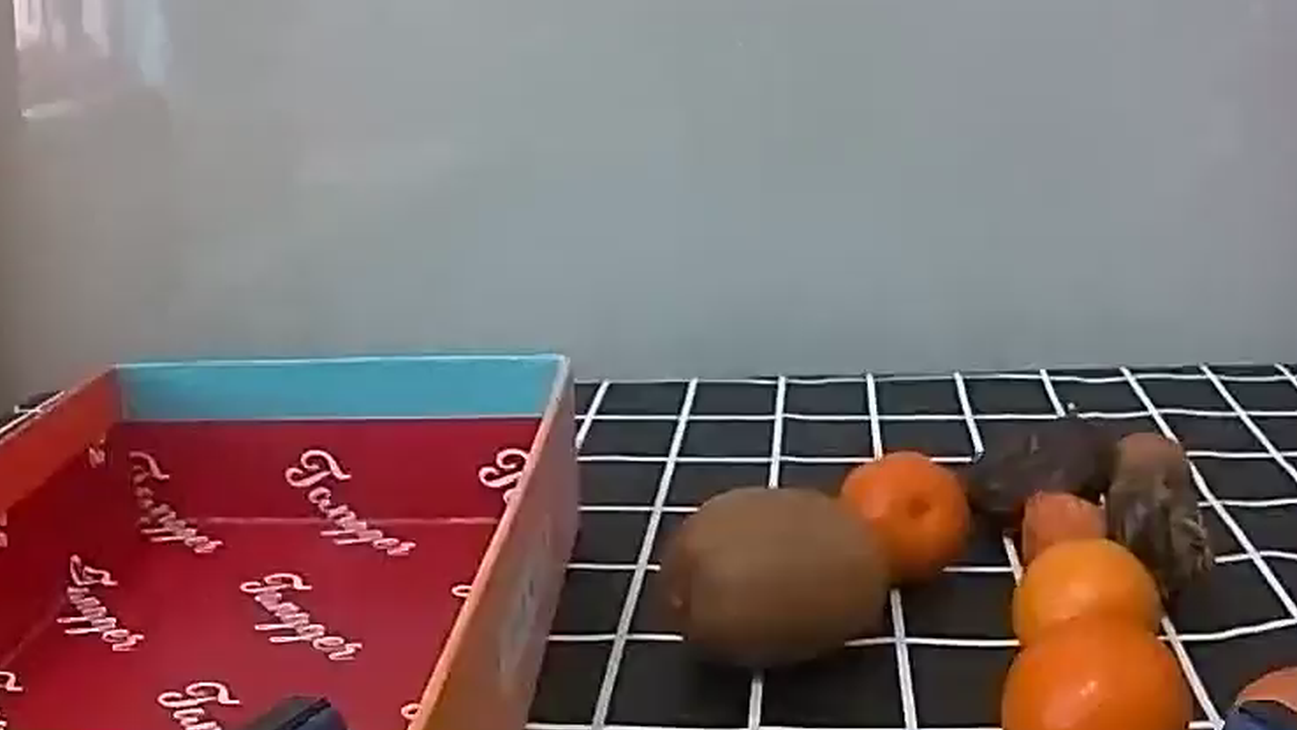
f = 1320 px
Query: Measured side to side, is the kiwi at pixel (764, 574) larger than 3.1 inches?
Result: No.
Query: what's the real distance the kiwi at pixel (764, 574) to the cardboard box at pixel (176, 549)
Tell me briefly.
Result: Best guess: 8.3 inches.
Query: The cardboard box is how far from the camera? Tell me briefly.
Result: Somewhere near 15.8 inches.
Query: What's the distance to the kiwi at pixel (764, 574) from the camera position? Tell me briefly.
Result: It's about 12.9 inches away.
